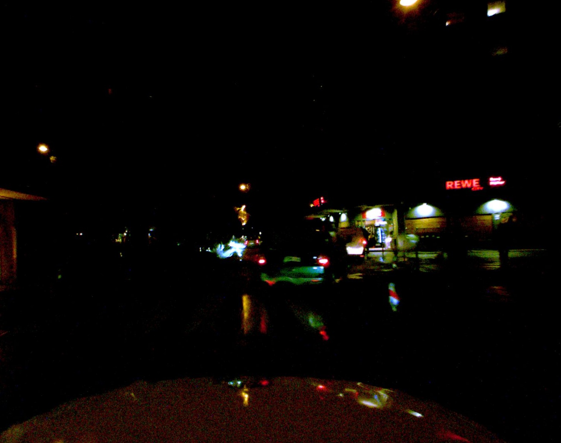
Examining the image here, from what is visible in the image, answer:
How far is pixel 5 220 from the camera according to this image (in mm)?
11560

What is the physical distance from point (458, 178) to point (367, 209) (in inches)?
253

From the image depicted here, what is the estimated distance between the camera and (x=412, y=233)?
27.9 meters

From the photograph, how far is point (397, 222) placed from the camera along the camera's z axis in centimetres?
2825

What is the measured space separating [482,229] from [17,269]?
2700 centimetres

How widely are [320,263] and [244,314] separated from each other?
9.17 ft

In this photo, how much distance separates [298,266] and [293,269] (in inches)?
5.0

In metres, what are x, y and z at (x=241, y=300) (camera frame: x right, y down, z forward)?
(-0.94, 1.84, 8.61)

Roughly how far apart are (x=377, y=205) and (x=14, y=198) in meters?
24.5

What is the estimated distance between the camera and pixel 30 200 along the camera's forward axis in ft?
40.0

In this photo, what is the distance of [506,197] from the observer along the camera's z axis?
81.8 ft

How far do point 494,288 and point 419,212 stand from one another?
19599mm

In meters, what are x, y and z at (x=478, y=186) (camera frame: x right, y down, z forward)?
(13.27, -2.30, 26.86)

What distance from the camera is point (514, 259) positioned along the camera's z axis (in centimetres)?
1818

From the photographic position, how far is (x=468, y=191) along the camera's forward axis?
26990 mm

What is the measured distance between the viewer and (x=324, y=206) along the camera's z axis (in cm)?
3070

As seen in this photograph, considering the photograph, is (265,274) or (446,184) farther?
(446,184)

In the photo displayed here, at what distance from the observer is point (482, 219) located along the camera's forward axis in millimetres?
26591

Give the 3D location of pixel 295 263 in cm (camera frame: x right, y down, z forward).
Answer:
(37, 104, 939)
